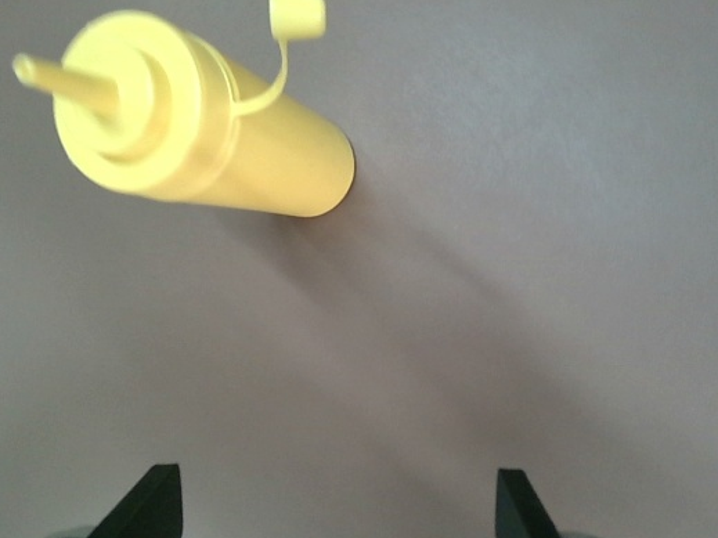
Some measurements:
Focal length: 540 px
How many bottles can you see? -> Just one.
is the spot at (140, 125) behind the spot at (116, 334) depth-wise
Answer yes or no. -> no
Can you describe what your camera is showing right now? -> A yellow squeeze bottle with a pointed nozzle and an attached cap stands on a plain grey surface, with the dark tips of my gripper at the bottom edge.
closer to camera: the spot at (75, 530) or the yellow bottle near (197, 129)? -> the yellow bottle near (197, 129)
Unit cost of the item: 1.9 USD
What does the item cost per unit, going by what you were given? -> 1.9 USD
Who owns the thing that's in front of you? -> I can't tell who owns it from the picture.
